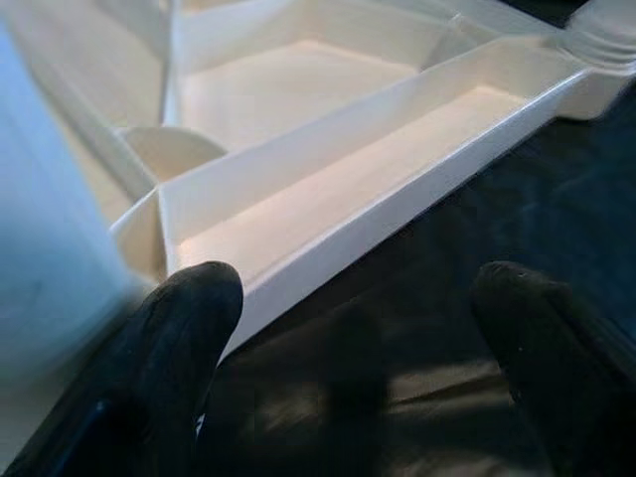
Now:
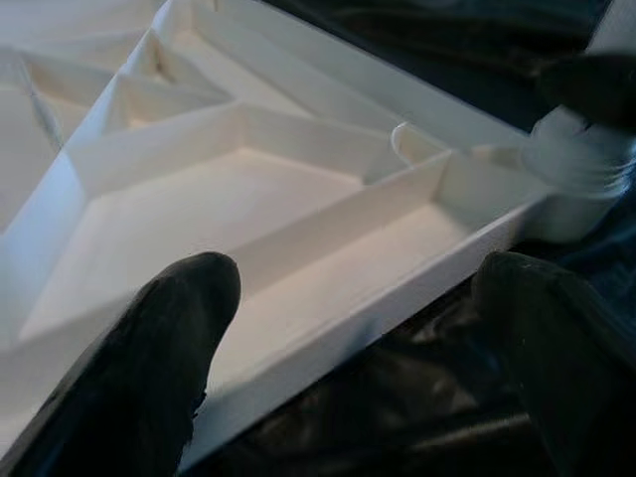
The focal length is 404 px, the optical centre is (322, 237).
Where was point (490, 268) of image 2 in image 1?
on the gripper
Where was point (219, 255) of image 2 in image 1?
on the gripper
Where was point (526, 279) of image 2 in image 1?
on the gripper
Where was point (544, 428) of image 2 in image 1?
on the gripper
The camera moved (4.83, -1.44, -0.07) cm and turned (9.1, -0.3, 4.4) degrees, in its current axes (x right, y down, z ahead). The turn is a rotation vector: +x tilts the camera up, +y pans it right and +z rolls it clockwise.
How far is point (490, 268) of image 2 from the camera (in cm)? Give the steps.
Match in image 1: it moves with the camera, so can't triangulate
Depth ≈ 9.7 cm
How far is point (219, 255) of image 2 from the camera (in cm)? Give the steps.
Match in image 1: it moves with the camera, so can't triangulate
Depth ≈ 9.5 cm
